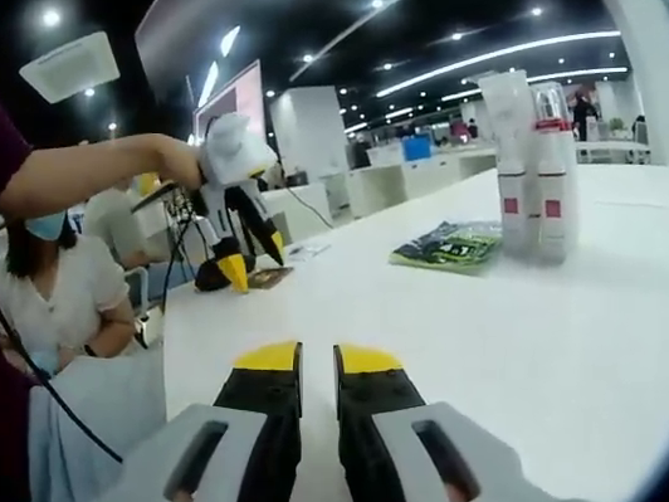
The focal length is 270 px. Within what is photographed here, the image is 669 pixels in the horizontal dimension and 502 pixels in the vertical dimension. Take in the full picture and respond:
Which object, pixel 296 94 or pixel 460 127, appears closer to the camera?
pixel 296 94

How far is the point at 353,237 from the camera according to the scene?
0.440 m

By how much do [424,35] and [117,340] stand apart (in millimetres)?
4702

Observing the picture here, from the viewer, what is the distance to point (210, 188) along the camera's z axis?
278mm

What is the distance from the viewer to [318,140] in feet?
14.819

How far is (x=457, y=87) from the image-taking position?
4.463 m

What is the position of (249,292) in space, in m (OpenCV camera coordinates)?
(-0.100, 0.050, 0.303)

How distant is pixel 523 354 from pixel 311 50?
4298mm

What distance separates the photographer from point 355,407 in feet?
0.232

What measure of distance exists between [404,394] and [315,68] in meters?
4.867

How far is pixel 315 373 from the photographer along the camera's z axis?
0.513 ft

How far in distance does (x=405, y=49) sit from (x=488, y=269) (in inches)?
185.93

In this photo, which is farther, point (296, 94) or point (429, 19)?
point (296, 94)

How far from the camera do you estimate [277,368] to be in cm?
9.2

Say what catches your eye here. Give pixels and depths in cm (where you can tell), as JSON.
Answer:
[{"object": "gold sachet", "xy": [269, 277], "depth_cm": 33.8}, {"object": "green pouch", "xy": [454, 245], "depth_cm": 28.5}, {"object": "counter", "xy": [565, 347]}, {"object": "upright white bottles", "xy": [553, 190]}]

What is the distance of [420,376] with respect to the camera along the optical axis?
0.133 meters

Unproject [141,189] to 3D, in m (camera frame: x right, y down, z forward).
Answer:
(-0.508, -0.153, 0.554)

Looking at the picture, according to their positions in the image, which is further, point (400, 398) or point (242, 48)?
point (242, 48)
